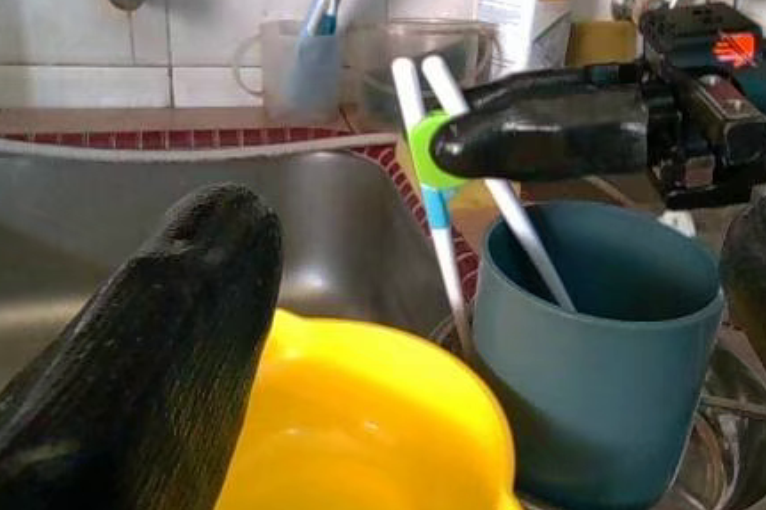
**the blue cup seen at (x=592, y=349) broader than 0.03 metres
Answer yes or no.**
Yes

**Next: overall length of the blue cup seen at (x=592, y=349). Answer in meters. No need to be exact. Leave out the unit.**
0.11

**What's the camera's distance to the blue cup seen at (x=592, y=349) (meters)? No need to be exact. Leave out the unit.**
0.21

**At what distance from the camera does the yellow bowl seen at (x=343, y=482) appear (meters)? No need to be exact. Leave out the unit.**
0.23

